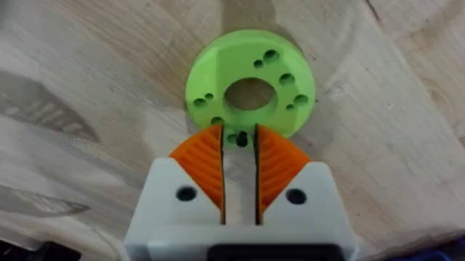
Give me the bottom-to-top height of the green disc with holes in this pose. I'd say 0.8 inches.
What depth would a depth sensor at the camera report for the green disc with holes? Roughly 6.4 inches from the viewpoint.
